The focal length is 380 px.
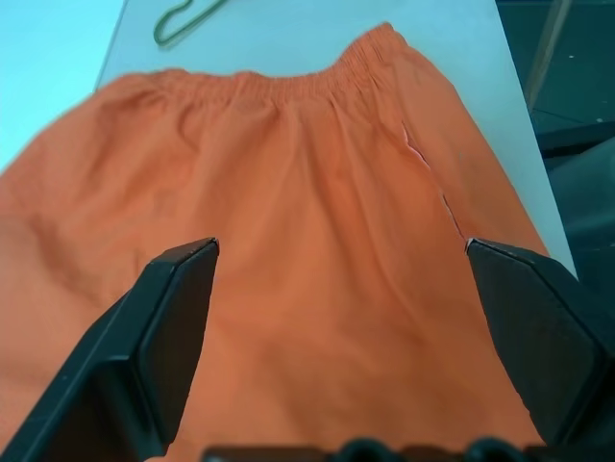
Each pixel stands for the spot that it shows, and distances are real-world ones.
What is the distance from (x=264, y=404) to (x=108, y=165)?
0.222m

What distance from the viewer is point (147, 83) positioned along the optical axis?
0.315m

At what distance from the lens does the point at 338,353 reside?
202 mm

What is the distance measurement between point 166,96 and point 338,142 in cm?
16.0

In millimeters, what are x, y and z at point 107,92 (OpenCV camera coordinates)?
(-164, -116, 313)

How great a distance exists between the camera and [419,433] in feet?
0.570

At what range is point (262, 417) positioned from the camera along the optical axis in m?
0.193

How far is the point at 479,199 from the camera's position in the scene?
202 mm

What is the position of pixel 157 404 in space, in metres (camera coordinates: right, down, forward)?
(-0.026, 0.031, 0.066)

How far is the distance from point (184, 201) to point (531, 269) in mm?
215

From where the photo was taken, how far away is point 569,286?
0.230 ft

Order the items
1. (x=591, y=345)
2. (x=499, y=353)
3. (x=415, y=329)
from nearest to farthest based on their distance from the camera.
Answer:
(x=591, y=345) → (x=499, y=353) → (x=415, y=329)

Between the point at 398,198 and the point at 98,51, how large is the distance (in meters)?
0.381

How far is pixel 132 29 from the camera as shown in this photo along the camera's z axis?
0.410 metres

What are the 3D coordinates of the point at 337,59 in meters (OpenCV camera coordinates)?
(0.026, -0.129, 0.282)

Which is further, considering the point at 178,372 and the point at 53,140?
the point at 53,140

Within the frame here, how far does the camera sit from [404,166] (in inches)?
9.06

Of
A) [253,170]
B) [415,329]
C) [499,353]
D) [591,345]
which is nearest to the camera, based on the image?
[591,345]

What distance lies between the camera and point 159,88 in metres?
0.314

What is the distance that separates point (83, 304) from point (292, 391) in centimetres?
15.5

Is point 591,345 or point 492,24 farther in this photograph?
point 492,24

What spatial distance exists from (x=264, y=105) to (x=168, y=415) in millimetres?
240
